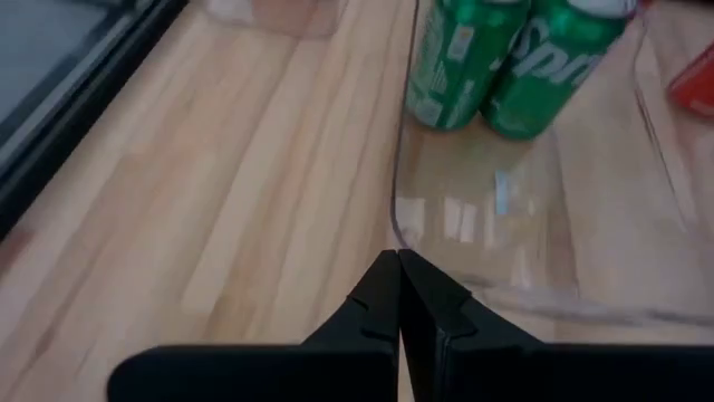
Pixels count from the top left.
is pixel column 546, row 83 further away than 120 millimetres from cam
yep
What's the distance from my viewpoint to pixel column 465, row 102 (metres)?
0.290 metres
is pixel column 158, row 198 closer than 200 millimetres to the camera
nope
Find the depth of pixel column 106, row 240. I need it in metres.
0.256 metres
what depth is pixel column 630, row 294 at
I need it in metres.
0.272 metres
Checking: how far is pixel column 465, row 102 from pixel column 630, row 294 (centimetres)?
19.4 centimetres
